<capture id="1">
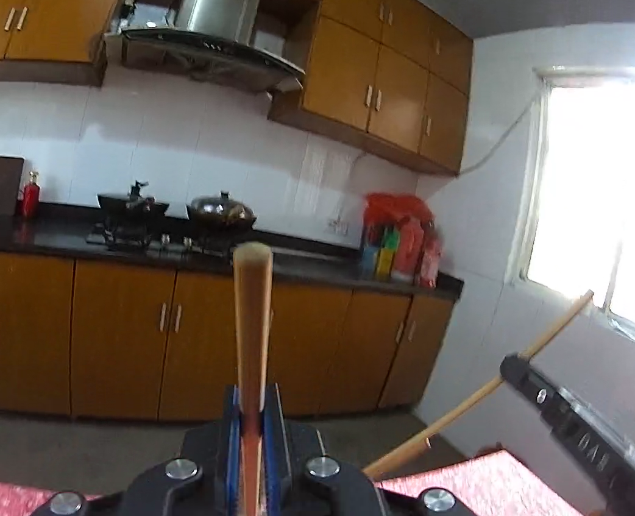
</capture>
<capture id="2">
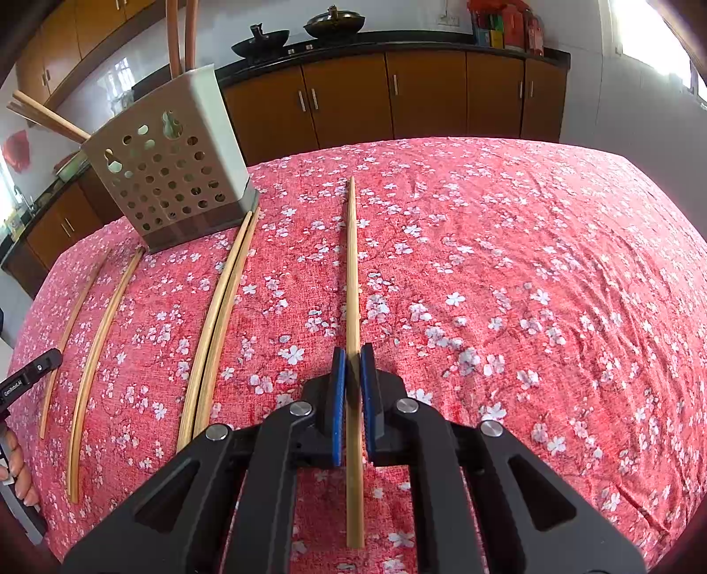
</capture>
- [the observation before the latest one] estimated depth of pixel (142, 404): 132 centimeters
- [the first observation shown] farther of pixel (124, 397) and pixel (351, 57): pixel (351, 57)
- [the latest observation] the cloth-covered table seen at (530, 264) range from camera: 15 centimeters
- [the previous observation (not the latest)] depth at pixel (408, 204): 224 centimeters
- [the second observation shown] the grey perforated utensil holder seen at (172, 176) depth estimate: 18 centimeters
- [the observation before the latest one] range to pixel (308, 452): 8 centimeters
